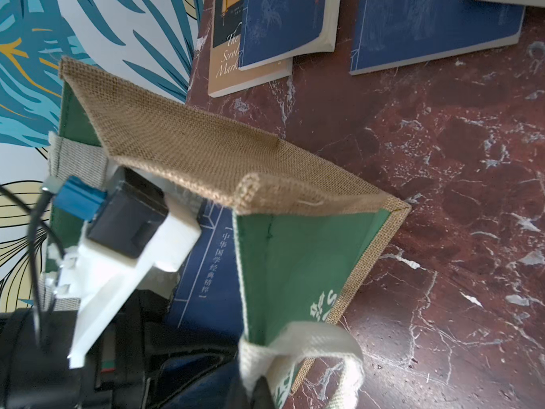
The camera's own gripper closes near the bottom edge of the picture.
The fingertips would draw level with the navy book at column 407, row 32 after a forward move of 9.4 inches.
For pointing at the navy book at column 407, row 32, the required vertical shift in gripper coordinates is up.
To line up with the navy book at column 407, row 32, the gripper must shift right.
